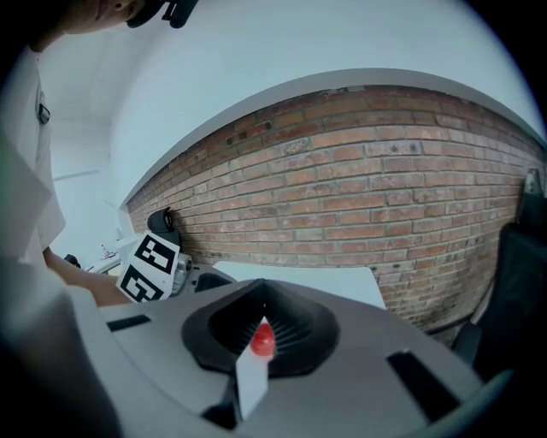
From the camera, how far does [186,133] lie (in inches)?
16.26

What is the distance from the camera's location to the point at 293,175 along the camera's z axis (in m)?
0.459

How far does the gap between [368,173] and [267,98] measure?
1.352 ft

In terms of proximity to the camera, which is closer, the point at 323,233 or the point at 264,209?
the point at 323,233

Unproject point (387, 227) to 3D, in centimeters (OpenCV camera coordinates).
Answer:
(41.8, 3.7, 38.0)

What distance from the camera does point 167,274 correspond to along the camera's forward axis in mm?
127

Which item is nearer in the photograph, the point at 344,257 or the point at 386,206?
the point at 386,206

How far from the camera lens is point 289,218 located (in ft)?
1.669

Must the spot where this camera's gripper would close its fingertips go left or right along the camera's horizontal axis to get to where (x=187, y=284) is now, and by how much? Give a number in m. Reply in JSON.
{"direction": "left", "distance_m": 0.121}

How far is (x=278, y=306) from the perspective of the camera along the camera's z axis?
0.287 ft

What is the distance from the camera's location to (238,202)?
0.574 meters

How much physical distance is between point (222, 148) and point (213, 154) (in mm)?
64

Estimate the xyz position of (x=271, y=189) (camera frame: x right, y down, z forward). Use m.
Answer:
(-0.006, -0.112, 0.505)

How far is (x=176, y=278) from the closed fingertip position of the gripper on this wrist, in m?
0.140

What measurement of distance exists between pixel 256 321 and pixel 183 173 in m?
0.849

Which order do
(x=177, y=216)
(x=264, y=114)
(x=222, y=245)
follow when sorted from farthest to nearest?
(x=177, y=216), (x=222, y=245), (x=264, y=114)

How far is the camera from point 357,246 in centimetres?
43.7

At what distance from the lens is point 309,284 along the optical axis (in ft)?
1.439

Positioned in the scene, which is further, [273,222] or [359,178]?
[273,222]

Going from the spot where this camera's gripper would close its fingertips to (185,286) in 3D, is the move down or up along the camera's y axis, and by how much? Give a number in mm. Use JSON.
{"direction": "down", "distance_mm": 47}

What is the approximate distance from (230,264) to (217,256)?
4.46 inches

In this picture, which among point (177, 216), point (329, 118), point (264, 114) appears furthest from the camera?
point (177, 216)

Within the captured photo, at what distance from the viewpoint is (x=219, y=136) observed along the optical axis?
0.516 metres

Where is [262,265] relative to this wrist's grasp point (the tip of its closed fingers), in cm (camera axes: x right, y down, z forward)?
(-4.2, 18.4, 51.2)

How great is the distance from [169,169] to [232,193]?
563mm

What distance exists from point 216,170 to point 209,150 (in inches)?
4.45

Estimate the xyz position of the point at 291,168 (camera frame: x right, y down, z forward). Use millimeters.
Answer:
(67, -182, 454)
